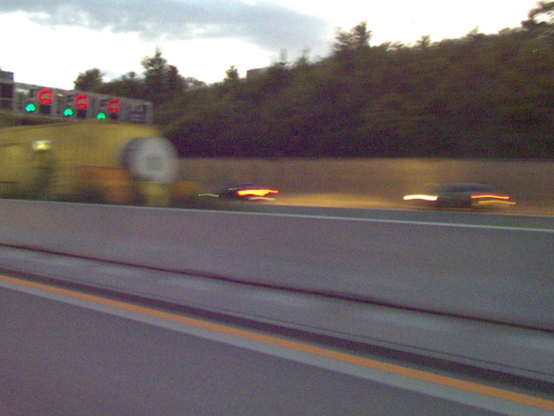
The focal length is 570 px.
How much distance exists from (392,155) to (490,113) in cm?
672

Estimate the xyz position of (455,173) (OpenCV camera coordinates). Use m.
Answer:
(10.26, -1.99, 34.73)

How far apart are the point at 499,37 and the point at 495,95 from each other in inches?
277

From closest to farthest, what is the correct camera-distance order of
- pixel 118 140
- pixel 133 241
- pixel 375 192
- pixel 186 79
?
1. pixel 133 241
2. pixel 118 140
3. pixel 375 192
4. pixel 186 79

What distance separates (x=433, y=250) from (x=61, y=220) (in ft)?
20.6

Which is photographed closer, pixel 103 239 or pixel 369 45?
pixel 103 239

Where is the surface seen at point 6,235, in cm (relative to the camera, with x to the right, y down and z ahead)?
(-502, 52, 1022)

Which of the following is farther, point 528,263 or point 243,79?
point 243,79

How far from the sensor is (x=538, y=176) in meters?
32.2

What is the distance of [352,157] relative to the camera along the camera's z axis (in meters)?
41.1

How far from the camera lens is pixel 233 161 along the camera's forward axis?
4438 centimetres

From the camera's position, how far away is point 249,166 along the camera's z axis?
143 ft

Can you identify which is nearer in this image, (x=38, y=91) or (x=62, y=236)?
(x=62, y=236)

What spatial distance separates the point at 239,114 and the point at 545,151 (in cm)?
2446

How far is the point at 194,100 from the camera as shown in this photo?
197 ft

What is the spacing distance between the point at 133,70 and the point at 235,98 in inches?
597

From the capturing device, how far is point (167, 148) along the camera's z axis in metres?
18.1

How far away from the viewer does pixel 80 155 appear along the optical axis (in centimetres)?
1738

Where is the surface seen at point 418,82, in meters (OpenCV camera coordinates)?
(10.19, -8.95, 42.63)

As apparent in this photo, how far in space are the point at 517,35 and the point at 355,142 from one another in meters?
14.6

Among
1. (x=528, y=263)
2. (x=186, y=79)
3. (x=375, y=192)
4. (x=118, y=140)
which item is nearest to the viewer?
(x=528, y=263)

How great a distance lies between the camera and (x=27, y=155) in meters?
19.1

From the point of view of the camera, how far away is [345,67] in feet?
162
